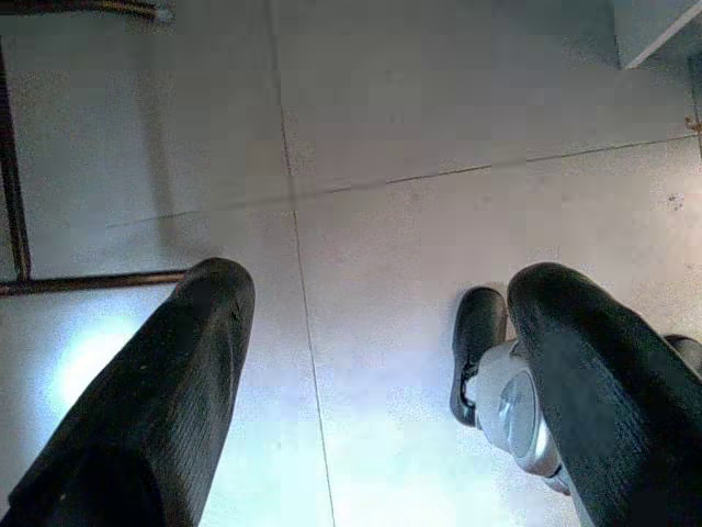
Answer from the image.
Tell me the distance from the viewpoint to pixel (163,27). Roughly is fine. 662 mm.
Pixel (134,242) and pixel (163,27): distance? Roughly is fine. 325 mm.
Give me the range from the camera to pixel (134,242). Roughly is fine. 669 mm.
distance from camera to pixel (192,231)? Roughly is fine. 659 mm.
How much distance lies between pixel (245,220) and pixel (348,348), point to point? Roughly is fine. 240 mm.
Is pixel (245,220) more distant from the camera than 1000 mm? No.
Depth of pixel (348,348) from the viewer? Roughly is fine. 636 mm.
